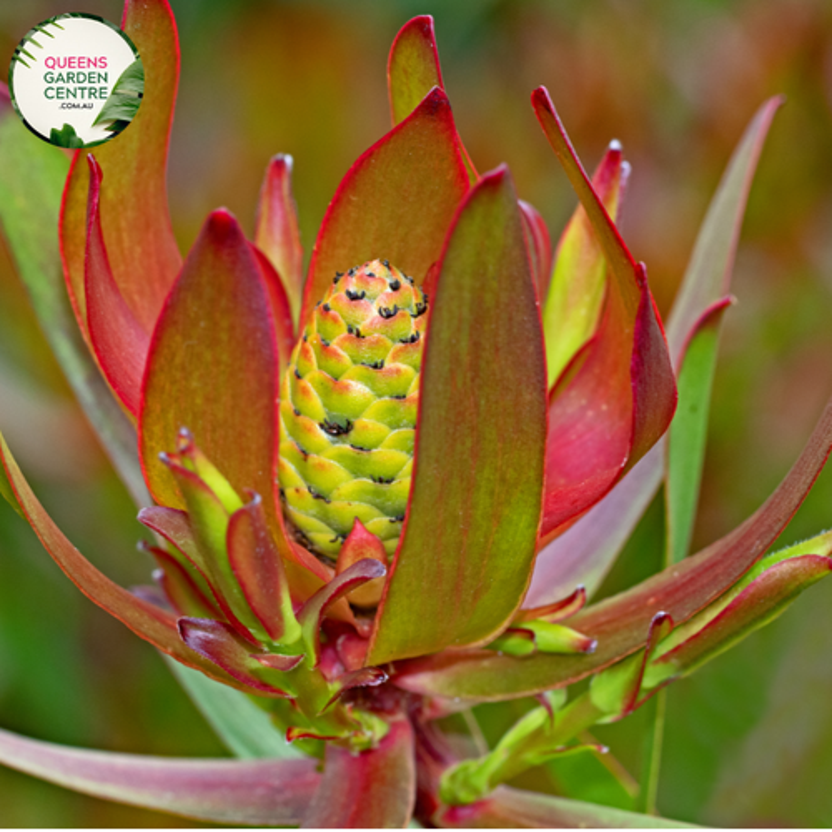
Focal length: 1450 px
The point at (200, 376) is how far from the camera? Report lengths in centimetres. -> Depth: 11.1 centimetres.
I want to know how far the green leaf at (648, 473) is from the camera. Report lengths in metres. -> Roughly 0.153 metres from the viewpoint.
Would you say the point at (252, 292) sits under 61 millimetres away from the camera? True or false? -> False
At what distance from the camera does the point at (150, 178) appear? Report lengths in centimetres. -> The point at (150, 178) sits about 13.4 centimetres away.
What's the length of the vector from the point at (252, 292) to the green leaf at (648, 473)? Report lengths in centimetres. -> Best guess: 6.1 centimetres.
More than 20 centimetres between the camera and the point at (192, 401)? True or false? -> False
